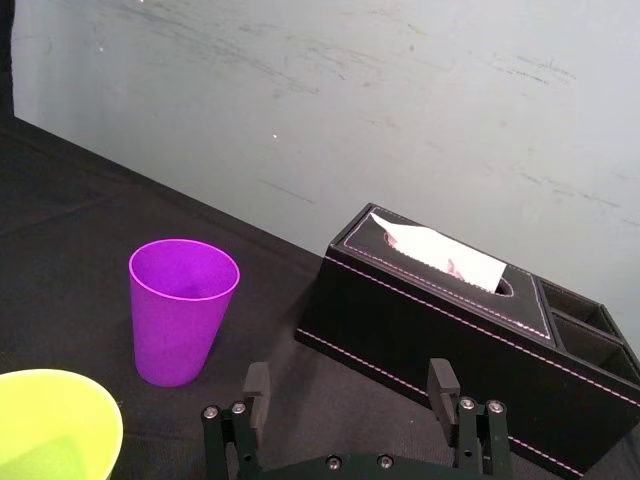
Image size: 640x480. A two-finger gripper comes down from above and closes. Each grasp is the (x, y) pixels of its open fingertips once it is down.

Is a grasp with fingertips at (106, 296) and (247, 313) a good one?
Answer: Yes

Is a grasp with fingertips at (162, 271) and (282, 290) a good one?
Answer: No

